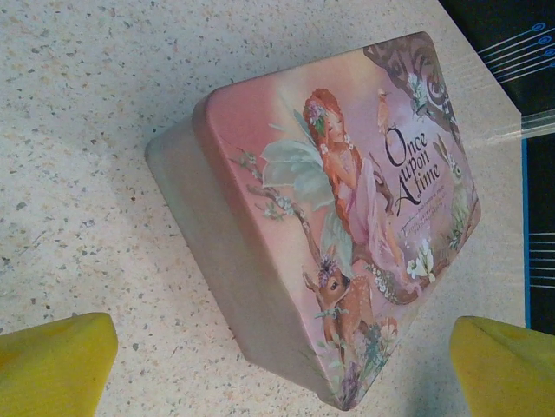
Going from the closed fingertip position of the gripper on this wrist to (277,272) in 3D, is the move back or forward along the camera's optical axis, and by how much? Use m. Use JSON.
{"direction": "forward", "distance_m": 0.064}

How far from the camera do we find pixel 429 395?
0.395m

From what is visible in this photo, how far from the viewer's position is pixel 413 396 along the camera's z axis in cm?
37.3

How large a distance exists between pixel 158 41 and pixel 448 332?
46.2cm

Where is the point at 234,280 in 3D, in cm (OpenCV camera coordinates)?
(-2.4, 4.1, 19.2)

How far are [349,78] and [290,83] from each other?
0.169ft

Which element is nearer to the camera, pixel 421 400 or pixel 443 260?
pixel 443 260

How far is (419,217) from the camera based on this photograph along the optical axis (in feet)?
0.809

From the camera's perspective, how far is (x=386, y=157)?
8.82 inches

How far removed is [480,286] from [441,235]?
330 mm

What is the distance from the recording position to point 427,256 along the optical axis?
0.250 m

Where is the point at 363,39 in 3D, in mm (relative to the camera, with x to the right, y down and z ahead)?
(96, -187, 373)

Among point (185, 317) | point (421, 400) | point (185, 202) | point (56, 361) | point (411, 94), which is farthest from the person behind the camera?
point (421, 400)

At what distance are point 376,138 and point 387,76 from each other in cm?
5.1

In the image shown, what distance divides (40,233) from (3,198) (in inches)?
0.89

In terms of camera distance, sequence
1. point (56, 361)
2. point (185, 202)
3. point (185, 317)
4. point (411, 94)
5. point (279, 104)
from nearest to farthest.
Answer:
point (56, 361) → point (279, 104) → point (185, 202) → point (185, 317) → point (411, 94)

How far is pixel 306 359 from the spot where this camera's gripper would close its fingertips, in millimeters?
94

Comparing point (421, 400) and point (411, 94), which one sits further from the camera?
point (421, 400)

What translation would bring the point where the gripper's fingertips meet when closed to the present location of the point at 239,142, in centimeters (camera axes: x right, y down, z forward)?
(-1.8, -6.3, 5.7)

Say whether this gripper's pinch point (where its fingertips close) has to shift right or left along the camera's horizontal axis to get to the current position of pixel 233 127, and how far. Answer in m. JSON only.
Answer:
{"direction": "left", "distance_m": 0.021}

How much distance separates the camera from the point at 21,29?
0.173 m

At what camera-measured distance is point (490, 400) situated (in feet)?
0.254

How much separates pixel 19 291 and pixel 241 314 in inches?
4.54

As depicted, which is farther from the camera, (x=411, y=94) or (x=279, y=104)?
(x=411, y=94)

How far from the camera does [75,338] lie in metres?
0.077

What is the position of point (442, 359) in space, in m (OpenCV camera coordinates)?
(0.209, 0.191, 0.422)

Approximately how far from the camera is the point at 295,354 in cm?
18.1
